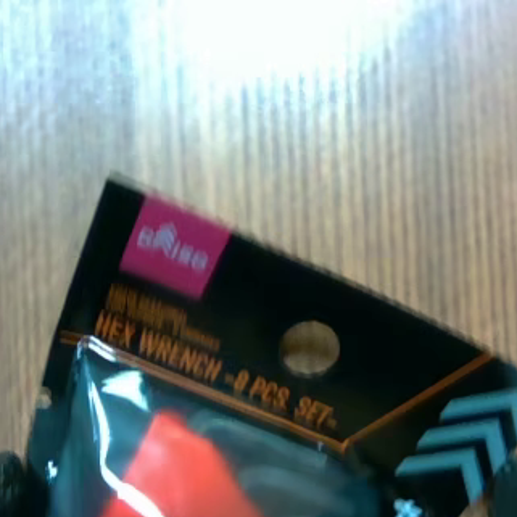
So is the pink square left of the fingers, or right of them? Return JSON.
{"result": "left"}
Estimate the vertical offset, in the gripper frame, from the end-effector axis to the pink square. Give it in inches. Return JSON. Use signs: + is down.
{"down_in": -1.7}
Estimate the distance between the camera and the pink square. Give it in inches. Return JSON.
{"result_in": 3.4}
